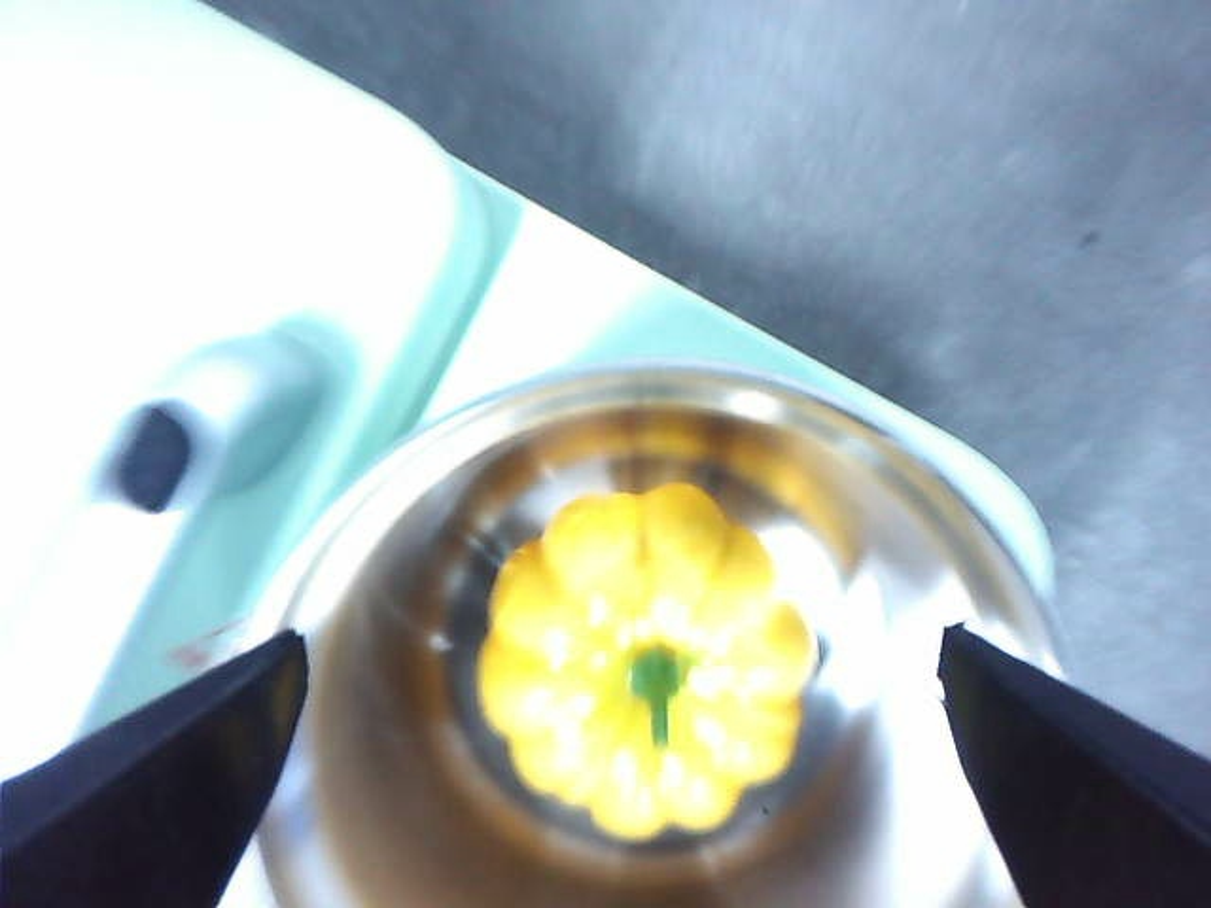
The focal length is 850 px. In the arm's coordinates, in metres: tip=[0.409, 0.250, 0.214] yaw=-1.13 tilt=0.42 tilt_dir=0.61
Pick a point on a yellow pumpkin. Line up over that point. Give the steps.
Yellow pumpkin: pixel (648, 687)
Spot straight below the gripper: (643, 599)
Error right in the image: about 0.001 m
Error up in the image: about -0.019 m
Image right, in the arm's axes = (cos(yaw), sin(yaw)) = (cos(-1.13), sin(-1.13)) = (0.427, -0.904)
Image up, in the arm's axes = (-sin(yaw), cos(yaw)) = (0.904, 0.427)
Move = error right * image right + error up * image up = 0.001 * (0.427, -0.904) + (-0.019) * (0.904, 0.427) = (-0.017, -0.009) m
New position = tip + move = (0.409, 0.250) + (-0.017, -0.009) = (0.392, 0.241) m
Distance to move = sqrt((-0.017)^2 + (-0.009)^2) = 0.019 m
Lined up before moving (within 0.02 m)? 0.019 < 0.02, so yes
